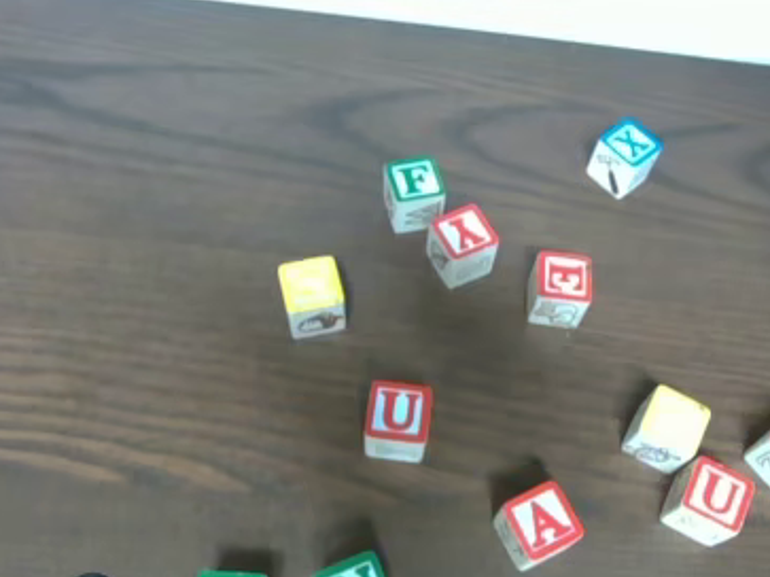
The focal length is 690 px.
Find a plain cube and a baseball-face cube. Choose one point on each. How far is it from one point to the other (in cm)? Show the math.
Plain cube: pixel (667, 427), depth ≈ 34.6 cm
Baseball-face cube: pixel (399, 401), depth ≈ 33.7 cm
Difference in the image plane ≈ 13.4 cm
Depth difference = 34.6 − 33.7 = 0.9 cm
Distance = √(difference in the image plane² + depth difference²) = √(13.4² + 0.9²) = 13.4 cm
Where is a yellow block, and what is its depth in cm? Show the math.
Location: (308, 276)
Opposite edges: (283, 290), (339, 278)
Span in the image = √((339 − 283)² + (290 − 278)²) = 57 px
True span ≈ 3.0 cm
Depth = focal length × true span ÷ span in the image = 690 × 3.0 ÷ 57 = 36.3 cm
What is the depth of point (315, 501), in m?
0.344
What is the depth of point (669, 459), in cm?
35.1
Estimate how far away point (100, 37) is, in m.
0.463
